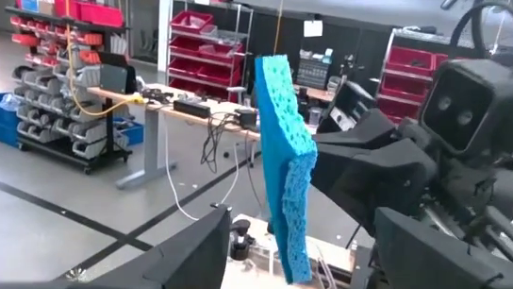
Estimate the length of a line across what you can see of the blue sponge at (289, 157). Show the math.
Physical size ≈ 10.3 cm
Edge pixels: (279, 56), (303, 281)
Apparent size = √((303 - 279)² + (281 - 56)²) = 226 px
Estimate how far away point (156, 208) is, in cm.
243.0
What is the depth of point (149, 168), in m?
2.853
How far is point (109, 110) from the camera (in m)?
2.520
